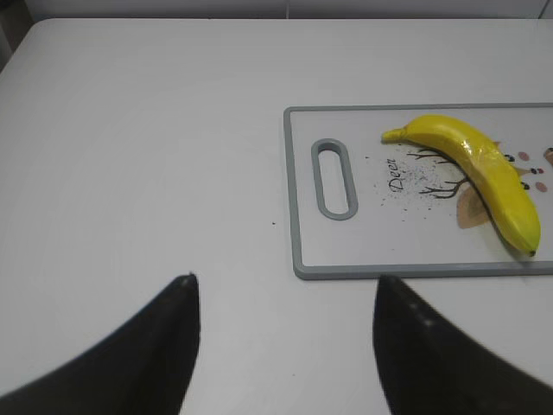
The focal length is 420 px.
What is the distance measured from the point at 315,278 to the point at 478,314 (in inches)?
5.34

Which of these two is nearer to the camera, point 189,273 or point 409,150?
point 189,273

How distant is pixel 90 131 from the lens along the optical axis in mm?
482

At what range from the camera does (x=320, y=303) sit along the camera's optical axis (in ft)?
1.166

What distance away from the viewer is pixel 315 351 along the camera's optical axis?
1.083 ft

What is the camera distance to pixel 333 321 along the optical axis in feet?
1.135

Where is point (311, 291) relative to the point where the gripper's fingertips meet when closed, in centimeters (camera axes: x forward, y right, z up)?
(24.2, 2.5, -5.0)

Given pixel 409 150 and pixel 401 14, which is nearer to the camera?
pixel 409 150

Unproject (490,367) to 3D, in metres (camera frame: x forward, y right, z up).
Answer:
(0.075, 0.037, -0.030)

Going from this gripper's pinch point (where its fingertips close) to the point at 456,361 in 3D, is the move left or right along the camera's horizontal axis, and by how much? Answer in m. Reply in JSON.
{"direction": "right", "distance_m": 0.030}

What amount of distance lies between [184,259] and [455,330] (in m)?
0.316

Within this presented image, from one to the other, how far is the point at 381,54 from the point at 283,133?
0.693 feet

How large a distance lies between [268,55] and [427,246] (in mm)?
345

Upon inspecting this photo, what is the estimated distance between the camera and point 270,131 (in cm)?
48.7

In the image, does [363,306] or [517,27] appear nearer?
[363,306]

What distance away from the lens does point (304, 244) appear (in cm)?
38.4

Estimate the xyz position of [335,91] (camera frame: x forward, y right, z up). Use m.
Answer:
(0.536, 0.071, 0.131)

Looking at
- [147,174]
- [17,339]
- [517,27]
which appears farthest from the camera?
[517,27]

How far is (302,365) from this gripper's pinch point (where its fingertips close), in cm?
22.6

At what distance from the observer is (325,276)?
365 mm

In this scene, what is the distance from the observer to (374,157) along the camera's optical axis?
45.4 centimetres

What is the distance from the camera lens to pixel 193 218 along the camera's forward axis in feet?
1.339

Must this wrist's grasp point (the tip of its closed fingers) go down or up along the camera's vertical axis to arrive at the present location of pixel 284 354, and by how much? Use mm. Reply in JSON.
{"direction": "down", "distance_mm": 91}

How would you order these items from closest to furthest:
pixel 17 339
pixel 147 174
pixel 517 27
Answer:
pixel 17 339
pixel 147 174
pixel 517 27

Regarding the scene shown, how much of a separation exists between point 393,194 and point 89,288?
0.955 ft

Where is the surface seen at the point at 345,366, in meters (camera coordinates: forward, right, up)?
(0.324, 0.050, -0.130)

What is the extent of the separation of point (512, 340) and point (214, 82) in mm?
425
